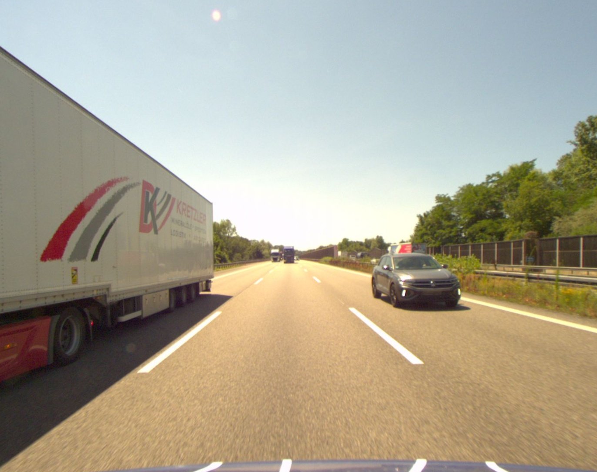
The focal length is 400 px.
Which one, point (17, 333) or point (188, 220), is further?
point (188, 220)

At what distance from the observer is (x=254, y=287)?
2079 cm

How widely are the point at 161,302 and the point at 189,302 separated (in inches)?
148

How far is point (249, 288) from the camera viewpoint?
67.2ft

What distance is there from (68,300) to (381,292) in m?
10.7

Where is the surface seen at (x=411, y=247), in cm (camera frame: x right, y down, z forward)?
(1874, 224, 6719)

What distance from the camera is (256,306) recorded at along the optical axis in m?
12.9

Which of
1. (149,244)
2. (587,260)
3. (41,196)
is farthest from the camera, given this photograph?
(587,260)

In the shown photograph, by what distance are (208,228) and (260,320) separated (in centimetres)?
694

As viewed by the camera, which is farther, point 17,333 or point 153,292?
point 153,292

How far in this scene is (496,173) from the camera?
224 ft

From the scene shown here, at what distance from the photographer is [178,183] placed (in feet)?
39.2

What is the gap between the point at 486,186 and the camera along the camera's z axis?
64824 mm

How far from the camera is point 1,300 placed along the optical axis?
4322mm

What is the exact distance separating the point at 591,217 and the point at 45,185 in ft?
175

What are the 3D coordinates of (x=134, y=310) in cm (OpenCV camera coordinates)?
(-355, 164, 840)

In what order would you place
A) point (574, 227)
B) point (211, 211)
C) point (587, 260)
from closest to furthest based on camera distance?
1. point (211, 211)
2. point (587, 260)
3. point (574, 227)

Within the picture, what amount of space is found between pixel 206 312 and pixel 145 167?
4.85 metres

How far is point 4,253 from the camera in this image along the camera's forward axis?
443 centimetres

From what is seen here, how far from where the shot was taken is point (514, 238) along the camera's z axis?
174ft

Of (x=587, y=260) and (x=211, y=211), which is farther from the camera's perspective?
(x=587, y=260)

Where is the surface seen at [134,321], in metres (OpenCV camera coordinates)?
(-3.46, 1.81, 8.13)

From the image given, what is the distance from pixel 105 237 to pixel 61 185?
150 centimetres
